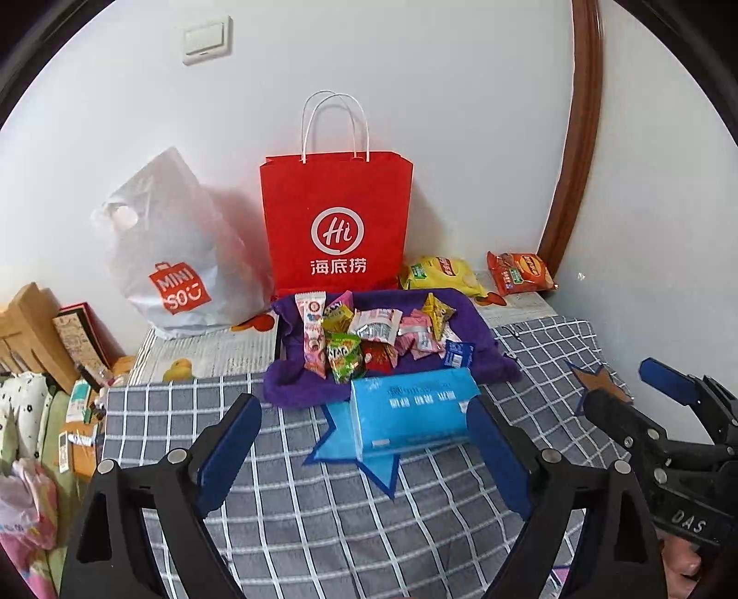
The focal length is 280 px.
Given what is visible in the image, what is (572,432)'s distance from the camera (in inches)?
12.37

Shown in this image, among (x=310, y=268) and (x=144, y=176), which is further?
(x=310, y=268)

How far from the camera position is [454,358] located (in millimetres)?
415

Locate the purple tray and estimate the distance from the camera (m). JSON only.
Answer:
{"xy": [480, 332], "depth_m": 0.440}

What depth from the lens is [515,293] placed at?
60.7 cm

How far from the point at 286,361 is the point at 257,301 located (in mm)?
161

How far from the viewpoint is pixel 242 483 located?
0.269 meters

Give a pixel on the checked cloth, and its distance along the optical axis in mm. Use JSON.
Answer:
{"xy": [323, 516], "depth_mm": 248}

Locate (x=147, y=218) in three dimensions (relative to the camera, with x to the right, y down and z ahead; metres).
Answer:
(-0.282, -0.133, 0.274)

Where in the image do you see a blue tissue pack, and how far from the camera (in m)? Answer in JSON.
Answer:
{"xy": [413, 413], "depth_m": 0.296}

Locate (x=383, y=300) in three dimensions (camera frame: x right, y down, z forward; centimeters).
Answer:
(3.6, -3.7, 52.1)

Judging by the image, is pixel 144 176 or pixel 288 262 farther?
pixel 288 262

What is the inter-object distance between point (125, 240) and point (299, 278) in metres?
0.304

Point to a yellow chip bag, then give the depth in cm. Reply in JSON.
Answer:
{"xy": [443, 274], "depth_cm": 56.3}

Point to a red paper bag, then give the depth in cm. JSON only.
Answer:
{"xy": [337, 221], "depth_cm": 42.5}

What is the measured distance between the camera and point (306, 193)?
0.385m

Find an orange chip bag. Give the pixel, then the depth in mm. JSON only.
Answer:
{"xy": [521, 272], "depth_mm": 605}

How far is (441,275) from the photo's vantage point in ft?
1.837

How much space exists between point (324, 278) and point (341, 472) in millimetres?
320

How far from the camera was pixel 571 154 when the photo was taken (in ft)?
1.517

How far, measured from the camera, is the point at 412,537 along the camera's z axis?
8.98 inches

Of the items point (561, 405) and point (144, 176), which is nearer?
point (144, 176)

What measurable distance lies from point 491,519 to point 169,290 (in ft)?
1.830
